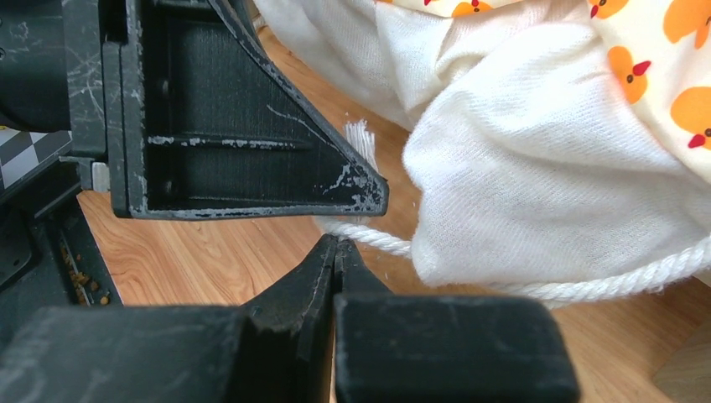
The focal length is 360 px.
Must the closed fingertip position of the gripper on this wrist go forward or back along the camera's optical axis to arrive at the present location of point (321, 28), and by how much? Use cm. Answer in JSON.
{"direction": "forward", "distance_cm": 3.1}

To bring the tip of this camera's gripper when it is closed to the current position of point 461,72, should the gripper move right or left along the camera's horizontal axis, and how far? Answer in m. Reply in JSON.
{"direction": "right", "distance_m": 0.045}

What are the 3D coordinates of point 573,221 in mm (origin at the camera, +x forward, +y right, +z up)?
(108, 67, -7)

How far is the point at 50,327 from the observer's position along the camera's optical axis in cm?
3.3

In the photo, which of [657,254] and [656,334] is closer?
[657,254]

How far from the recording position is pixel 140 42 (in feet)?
0.321

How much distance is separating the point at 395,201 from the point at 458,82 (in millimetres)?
152

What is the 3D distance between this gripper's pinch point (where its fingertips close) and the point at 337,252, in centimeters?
2.8

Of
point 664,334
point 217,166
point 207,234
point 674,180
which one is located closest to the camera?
point 674,180

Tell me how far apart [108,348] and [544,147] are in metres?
0.106

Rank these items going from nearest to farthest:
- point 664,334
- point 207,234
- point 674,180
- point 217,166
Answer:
point 674,180 < point 217,166 < point 664,334 < point 207,234

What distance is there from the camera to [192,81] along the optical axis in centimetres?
11.1

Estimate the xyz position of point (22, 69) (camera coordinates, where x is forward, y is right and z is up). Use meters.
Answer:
(0.112, -0.104, 0.041)

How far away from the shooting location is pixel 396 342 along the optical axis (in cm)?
3.2

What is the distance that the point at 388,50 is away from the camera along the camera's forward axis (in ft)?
0.492

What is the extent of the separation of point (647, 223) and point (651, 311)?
125mm

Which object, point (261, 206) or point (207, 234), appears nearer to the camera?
point (261, 206)

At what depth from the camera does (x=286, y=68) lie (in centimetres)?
36.3

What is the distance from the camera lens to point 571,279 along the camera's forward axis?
4.27 inches

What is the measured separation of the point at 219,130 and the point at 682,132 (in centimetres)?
12.5

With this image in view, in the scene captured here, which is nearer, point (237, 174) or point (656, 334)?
point (237, 174)

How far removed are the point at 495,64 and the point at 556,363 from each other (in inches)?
3.76

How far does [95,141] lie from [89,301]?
0.274 m

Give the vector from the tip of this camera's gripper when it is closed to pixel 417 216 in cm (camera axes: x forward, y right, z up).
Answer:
(10.1, 5.1, 0.6)

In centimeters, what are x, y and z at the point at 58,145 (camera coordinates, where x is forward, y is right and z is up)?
(33.9, -28.0, 5.1)

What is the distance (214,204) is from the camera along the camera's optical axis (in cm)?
11.7

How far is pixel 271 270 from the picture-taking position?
25.9 centimetres
